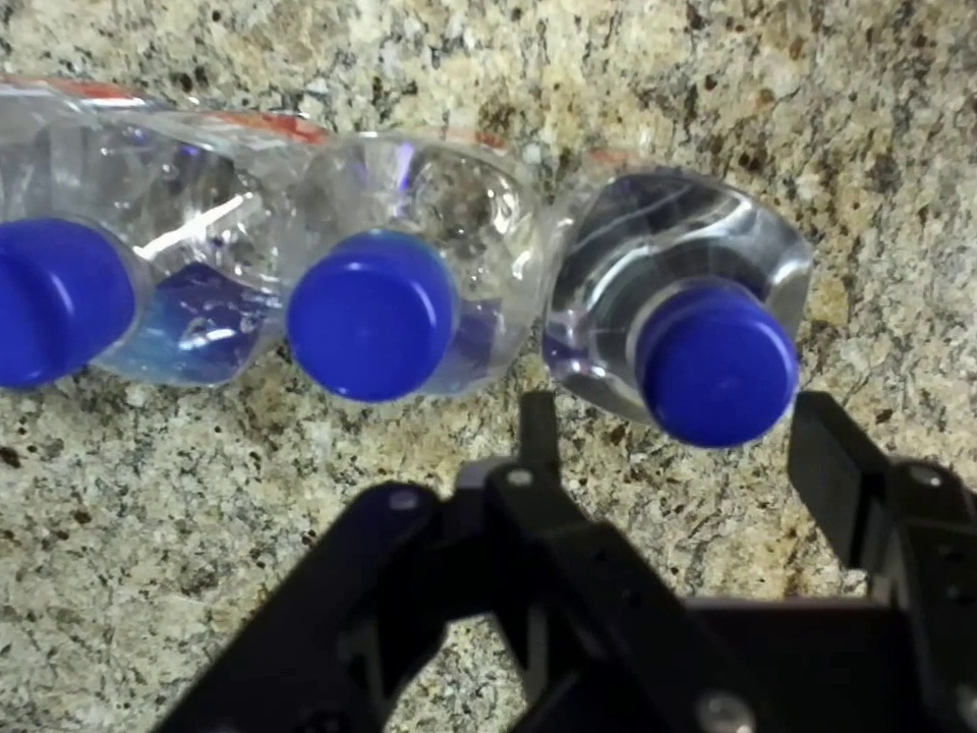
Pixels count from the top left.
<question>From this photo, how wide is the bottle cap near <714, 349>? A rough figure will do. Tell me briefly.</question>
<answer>That'd be about 29 millimeters.</answer>
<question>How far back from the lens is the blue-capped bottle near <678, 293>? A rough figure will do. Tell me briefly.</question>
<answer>I'd estimate 154 millimeters.</answer>
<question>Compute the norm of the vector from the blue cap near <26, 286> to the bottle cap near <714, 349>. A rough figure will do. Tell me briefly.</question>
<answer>Just about 125 millimeters.</answer>
